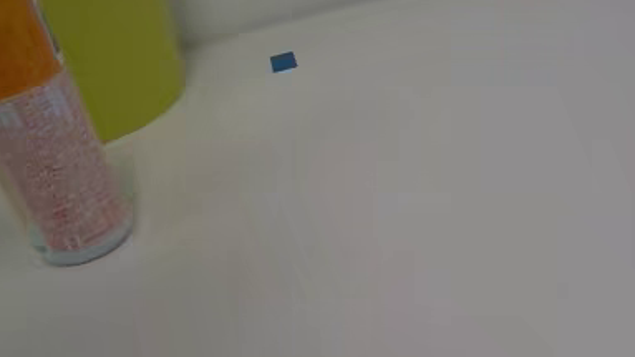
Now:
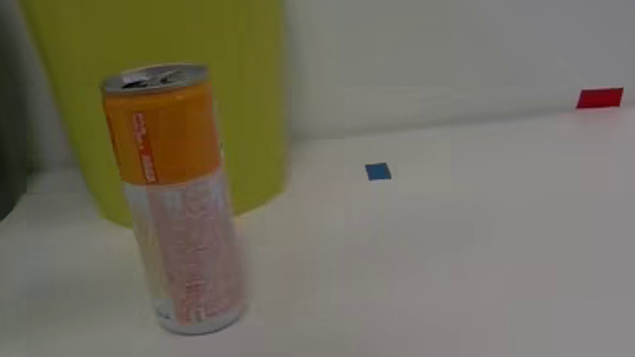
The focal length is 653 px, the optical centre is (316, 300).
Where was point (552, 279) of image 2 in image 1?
[459, 151]
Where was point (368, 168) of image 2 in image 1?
[274, 60]
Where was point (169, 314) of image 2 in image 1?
[44, 246]
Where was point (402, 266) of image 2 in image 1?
[300, 159]
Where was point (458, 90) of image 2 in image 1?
out of view
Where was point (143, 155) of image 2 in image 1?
out of view
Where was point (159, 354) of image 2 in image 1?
[39, 290]
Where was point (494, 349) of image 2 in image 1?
[391, 234]
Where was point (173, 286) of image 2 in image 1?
[38, 214]
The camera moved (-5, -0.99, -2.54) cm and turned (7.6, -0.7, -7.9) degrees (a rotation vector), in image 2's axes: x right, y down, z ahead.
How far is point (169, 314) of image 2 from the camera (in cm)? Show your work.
Match in image 1: (44, 246)
Lens distortion: small
With the camera's turn undone = (44, 246) rotated by (-7.6, 0.7, 7.9) degrees = (59, 297)
Parallax in x = 59 - 169 = -110 px
Pixels from centre = 59 - 316 = -257 px
Depth = (focal length * move right - pixels from centre * move ahead) / parallax = (653 * (-5) - (-257) * (-2.54)) / (-110) = (-3265 - 652.78) / (-110) = -3917.78 / (-110) = 35.6 cm
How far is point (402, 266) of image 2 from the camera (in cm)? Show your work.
Match in image 1: (300, 159)
Lens distortion: small
With the camera's turn undone = (300, 159) rotated by (-7.6, 0.7, 7.9) degrees = (321, 247)
Parallax in x = 321 - 402 = -81 px
Pixels from centre = 321 - 316 = 5 px
Depth = (focal length * move right - pixels from centre * move ahead) / parallax = (653 * (-5) - 5 * (-2.54)) / (-81) = (-3265 - (-12.7)) / (-81) = -3252.3 / (-81) = 40.2 cm
